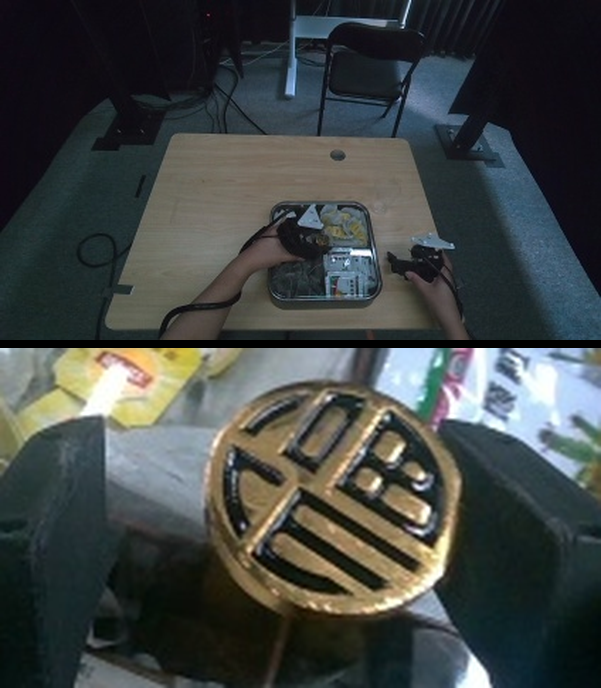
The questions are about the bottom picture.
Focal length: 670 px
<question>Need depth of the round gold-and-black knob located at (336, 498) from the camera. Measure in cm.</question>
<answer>7.7</answer>
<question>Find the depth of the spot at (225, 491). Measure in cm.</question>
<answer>7.4</answer>
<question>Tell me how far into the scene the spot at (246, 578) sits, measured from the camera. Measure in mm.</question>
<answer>84</answer>
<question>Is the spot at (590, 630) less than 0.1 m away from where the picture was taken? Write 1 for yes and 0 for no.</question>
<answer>1</answer>
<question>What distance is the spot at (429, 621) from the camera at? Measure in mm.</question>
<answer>121</answer>
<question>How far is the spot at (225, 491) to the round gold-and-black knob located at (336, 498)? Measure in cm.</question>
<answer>1.3</answer>
